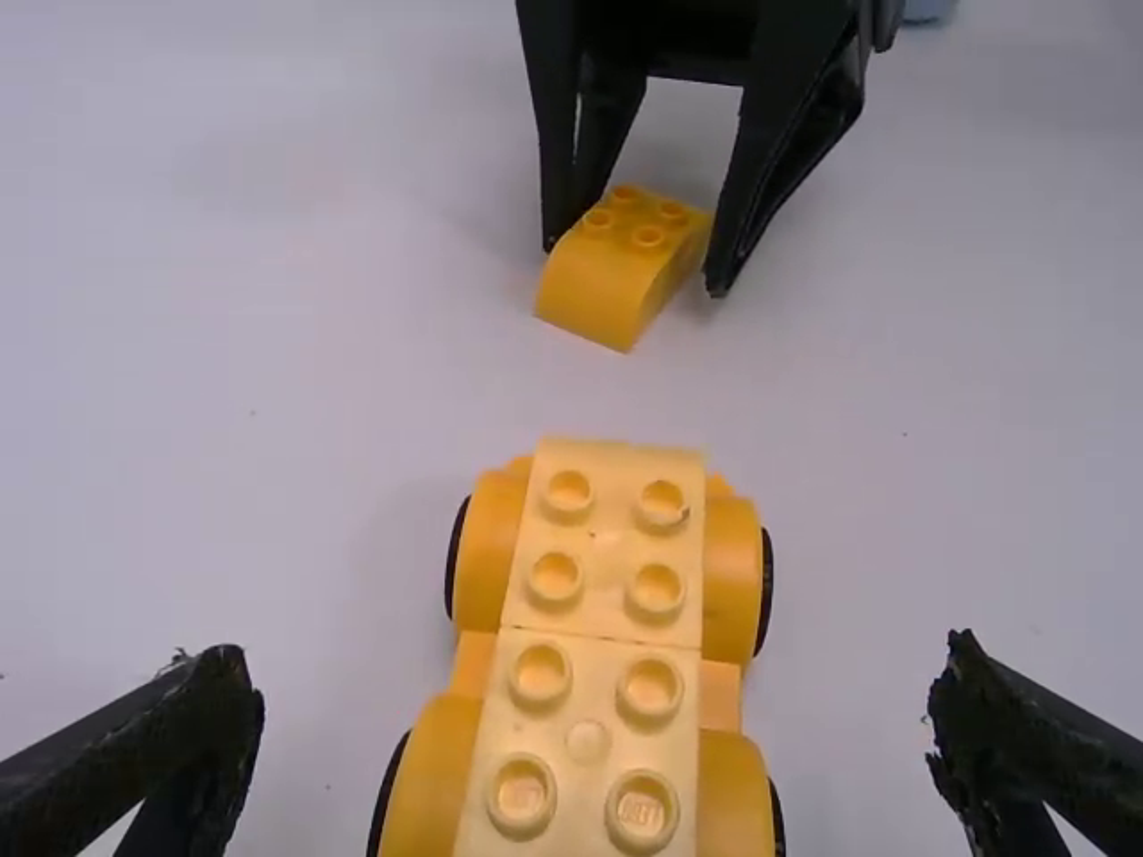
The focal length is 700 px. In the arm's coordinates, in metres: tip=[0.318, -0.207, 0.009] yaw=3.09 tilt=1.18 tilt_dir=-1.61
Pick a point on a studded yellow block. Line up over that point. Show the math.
Studded yellow block: pixel (613, 272)
Going straight down, the gripper lands at: (592, 708)
Offset right in the picture ≈ 0.006 m
Offset up in the picture ≈ 0.127 m
Picture right, in the arm's axes = (cos(yaw), sin(yaw)) = (cos(3.09), sin(3.09)) = (-0.999, 0.052)
Picture up, in the arm's axes = (-sin(yaw), cos(yaw)) = (-0.052, -0.999)
Move = offset right · picture right + offset up · picture up = 0.006 · (-0.999, 0.052) + 0.127 · (-0.052, -0.999) = (-0.013, -0.127) m
New position = tip + move = (0.318, -0.207) + (-0.013, -0.127) = (0.305, -0.334) m
Length of the move = √((-0.013)² + (-0.127)²) = 0.128 m
Already lined up (within 0.02 m)? 0.128 ≥ 0.02, so no
